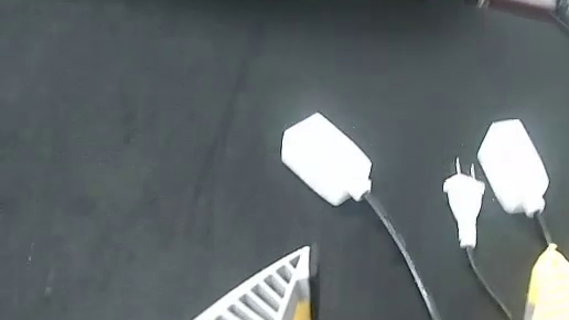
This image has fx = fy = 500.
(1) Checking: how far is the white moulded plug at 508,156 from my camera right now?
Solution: About 0.301 m.
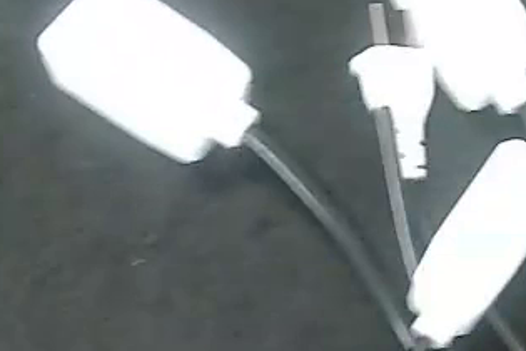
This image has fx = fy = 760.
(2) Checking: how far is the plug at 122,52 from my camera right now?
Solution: About 0.199 m.
